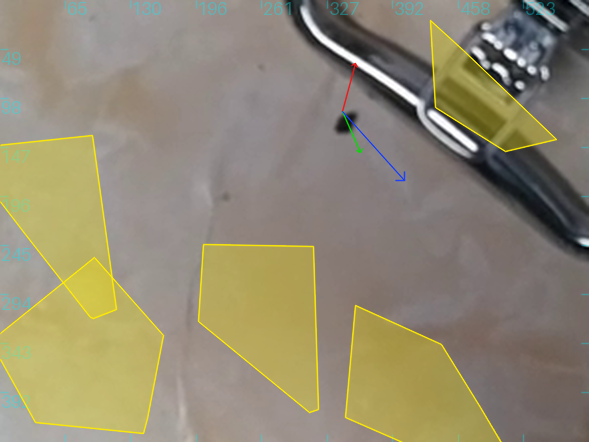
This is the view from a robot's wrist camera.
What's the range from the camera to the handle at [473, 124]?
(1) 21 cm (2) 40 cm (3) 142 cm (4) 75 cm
1

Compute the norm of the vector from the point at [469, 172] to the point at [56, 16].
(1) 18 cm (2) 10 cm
2

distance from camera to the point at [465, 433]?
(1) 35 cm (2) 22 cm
2

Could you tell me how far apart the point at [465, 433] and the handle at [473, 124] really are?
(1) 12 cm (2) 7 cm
2

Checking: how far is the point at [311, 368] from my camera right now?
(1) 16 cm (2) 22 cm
2

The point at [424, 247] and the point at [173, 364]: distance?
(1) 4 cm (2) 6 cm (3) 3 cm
2

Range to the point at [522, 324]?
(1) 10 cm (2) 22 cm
2

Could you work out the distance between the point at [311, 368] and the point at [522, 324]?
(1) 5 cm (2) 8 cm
1

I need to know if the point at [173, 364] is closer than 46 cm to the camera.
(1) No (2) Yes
2

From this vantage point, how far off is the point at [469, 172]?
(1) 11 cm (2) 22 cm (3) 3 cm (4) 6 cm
2

